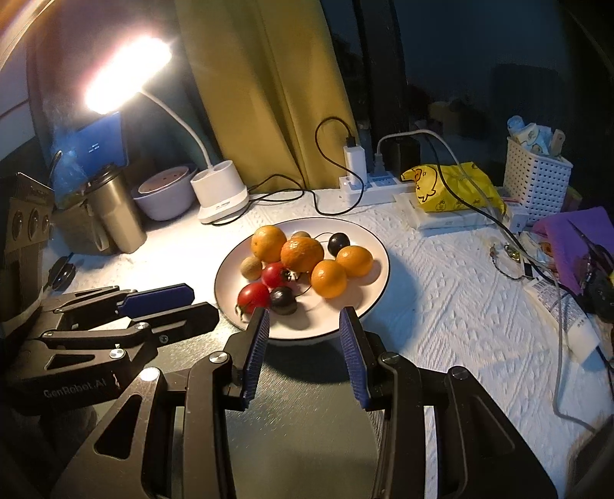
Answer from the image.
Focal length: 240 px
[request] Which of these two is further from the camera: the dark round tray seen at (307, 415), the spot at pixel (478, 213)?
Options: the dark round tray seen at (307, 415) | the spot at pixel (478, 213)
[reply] the spot at pixel (478, 213)
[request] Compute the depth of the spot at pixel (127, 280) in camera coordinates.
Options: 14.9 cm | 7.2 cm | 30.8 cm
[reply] 30.8 cm
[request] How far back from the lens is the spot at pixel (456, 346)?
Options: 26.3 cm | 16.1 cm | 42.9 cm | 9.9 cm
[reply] 16.1 cm
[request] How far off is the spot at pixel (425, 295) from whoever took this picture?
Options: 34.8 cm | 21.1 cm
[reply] 21.1 cm
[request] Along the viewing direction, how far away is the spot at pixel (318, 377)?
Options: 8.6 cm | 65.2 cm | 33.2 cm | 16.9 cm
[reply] 16.9 cm
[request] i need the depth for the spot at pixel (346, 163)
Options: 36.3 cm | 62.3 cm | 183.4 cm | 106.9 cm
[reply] 36.3 cm
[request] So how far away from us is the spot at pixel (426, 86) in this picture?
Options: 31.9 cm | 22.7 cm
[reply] 31.9 cm
